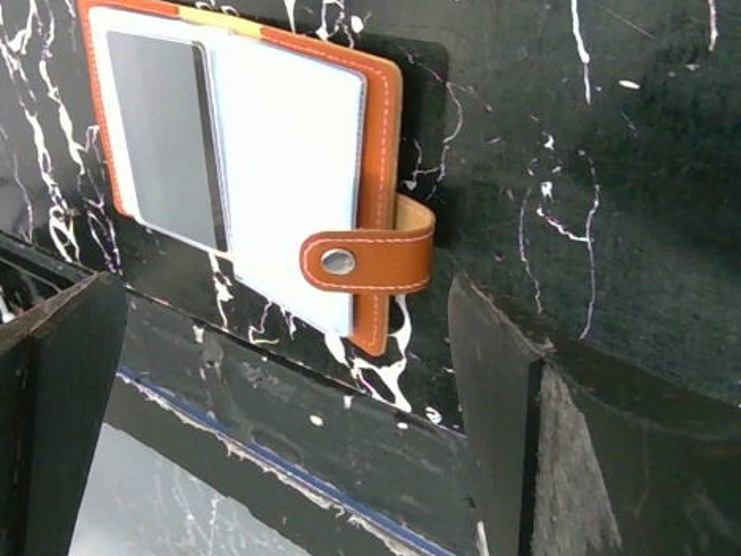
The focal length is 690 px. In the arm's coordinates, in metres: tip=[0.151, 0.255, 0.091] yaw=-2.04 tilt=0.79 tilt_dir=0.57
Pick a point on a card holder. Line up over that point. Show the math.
Card holder: at (216, 81)
Spot straight below the gripper: (463, 170)
Error right in the image ≈ -0.090 m
Error up in the image ≈ 0.010 m
Image right, in the arm's axes = (cos(yaw), sin(yaw)) = (cos(-2.04), sin(-2.04)) = (-0.452, -0.892)
Image up, in the arm's axes = (-sin(yaw), cos(yaw)) = (0.892, -0.452)
Move = error right · image right + error up · image up = -0.090 · (-0.452, -0.892) + 0.010 · (0.892, -0.452) = (0.050, 0.076) m
Goal = tip + move = (0.151, 0.255) + (0.050, 0.076) = (0.201, 0.331) m
Length of the move = √(0.050² + 0.076²) = 0.091 m
Lined up before moving (within 0.02 m)? 0.091 ≥ 0.02, so no
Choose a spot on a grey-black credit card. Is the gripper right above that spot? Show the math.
Grey-black credit card: at (160, 70)
Spot straight below the gripper: (463, 170)
Error right in the image ≈ -0.120 m
Error up in the image ≈ 0.009 m
Image right, in the arm's axes = (cos(yaw), sin(yaw)) = (cos(-2.04), sin(-2.04)) = (-0.452, -0.892)
Image up, in the arm's axes = (-sin(yaw), cos(yaw)) = (0.892, -0.452)
Move = error right · image right + error up · image up = -0.120 · (-0.452, -0.892) + 0.009 · (0.892, -0.452) = (0.062, 0.103) m
Goal = tip + move = (0.151, 0.255) + (0.062, 0.103) = (0.213, 0.358) m
Length of the move = √(0.062² + 0.103²) = 0.120 m
Lined up (within 0.02 m)? 0.120 ≥ 0.02, so no
